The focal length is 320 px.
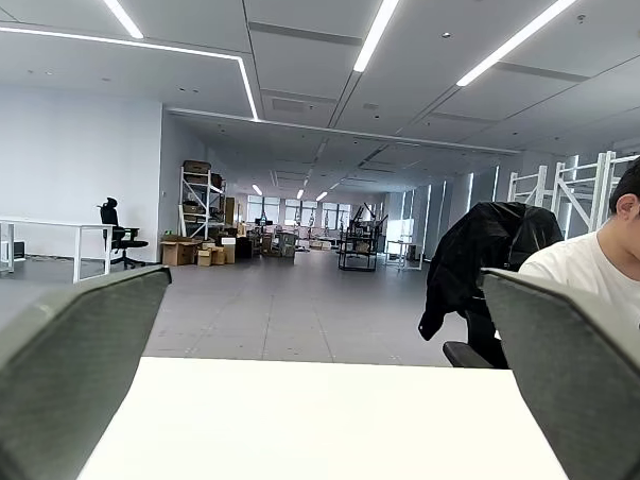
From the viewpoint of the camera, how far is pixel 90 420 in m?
0.06

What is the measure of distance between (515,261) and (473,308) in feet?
0.68

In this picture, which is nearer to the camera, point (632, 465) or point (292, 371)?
point (632, 465)

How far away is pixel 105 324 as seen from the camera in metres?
0.07

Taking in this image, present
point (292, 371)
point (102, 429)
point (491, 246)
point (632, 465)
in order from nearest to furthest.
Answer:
point (632, 465)
point (102, 429)
point (292, 371)
point (491, 246)

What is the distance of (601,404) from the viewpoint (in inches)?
2.05

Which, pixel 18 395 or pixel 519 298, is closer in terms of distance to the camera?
pixel 18 395

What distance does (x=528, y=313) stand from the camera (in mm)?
73

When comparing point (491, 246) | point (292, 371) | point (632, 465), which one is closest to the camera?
point (632, 465)

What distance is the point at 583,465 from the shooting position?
0.06m

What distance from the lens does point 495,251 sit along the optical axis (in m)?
1.11

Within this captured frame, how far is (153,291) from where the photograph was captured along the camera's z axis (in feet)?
0.29

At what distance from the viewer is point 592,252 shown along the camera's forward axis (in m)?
0.72

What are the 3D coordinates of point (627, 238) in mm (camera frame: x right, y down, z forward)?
(648, -3, 661)

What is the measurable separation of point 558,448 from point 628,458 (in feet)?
0.07

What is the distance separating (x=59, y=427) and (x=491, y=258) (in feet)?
4.06

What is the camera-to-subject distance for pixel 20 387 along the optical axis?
0.05 meters

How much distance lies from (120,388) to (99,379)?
1.0 cm

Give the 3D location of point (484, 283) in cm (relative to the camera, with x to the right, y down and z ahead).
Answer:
(4.9, 1.3, 9.4)

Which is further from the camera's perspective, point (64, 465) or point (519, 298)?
point (519, 298)

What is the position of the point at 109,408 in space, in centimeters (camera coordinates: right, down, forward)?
(-4.5, 3.6, 6.8)

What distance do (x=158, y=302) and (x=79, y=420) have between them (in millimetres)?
38

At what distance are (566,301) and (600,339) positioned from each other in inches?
0.40
